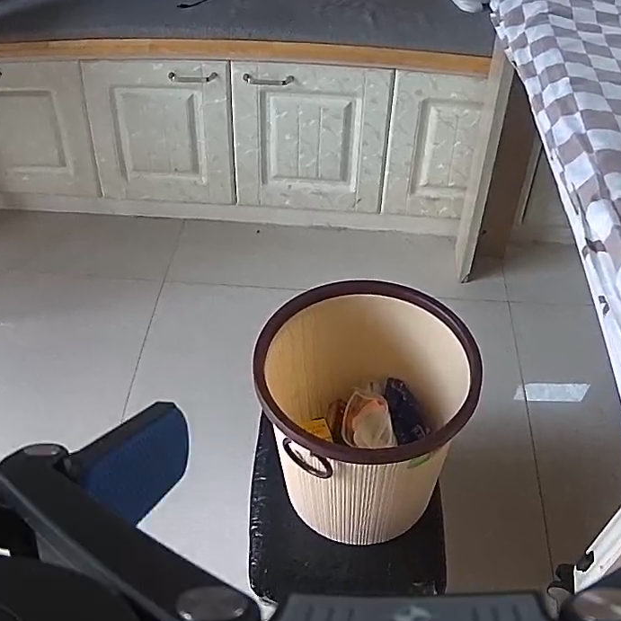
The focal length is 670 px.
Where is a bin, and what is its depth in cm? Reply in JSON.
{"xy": [338, 337], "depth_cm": 82.8}
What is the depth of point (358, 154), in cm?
148.9
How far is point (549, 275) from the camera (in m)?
1.594
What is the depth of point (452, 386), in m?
0.779
